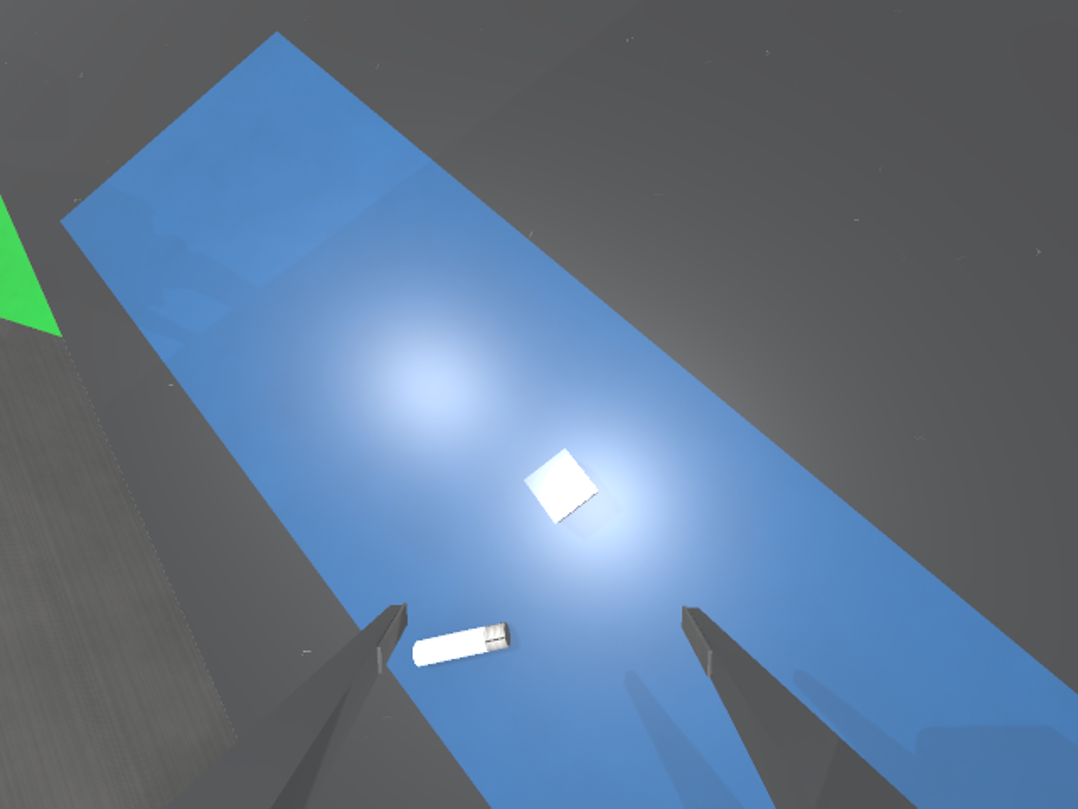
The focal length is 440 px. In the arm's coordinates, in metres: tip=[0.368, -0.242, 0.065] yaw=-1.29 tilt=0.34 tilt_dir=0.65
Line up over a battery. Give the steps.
Battery: at (462, 644)
Where the gripper would land: (573, 561)
Gap right in the picture: about -0.050 m
Gap up in the picture: about -0.036 m
Picture right, in the arm's axes = (cos(yaw), sin(yaw)) = (cos(-1.29), sin(-1.29)) = (0.277, -0.961)
Picture up, in the arm's axes = (-sin(yaw), cos(yaw)) = (0.961, 0.277)
Move = gap right * picture right + gap up * picture up = -0.050 * (0.277, -0.961) + (-0.036) * (0.961, 0.277) = (-0.048, 0.038) m
Target = tip + move = (0.368, -0.242) + (-0.048, 0.038) = (0.320, -0.204) m
Distance to move = sqrt((-0.048)^2 + 0.038^2) = 0.061 m
Lined up before moving (within 0.02 m)? 0.061 >= 0.02, so no
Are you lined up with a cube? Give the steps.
Cube: at (561, 486)
Where the gripper would land: (573, 561)
Gap right in the picture: about -0.004 m
Gap up in the picture: about 0.034 m
Picture right, in the arm's axes = (cos(yaw), sin(yaw)) = (cos(-1.29), sin(-1.29)) = (0.277, -0.961)
Picture up, in the arm's axes = (-sin(yaw), cos(yaw)) = (0.961, 0.277)
Move = gap right * picture right + gap up * picture up = -0.004 * (0.277, -0.961) + 0.034 * (0.961, 0.277) = (0.032, 0.013) m
Target = tip + move = (0.368, -0.242) + (0.032, 0.013) = (0.400, -0.229) m
Distance to move = sqrt(0.032^2 + 0.013^2) = 0.035 m
Lined up (within 0.02 m)? 0.035 >= 0.02, so no
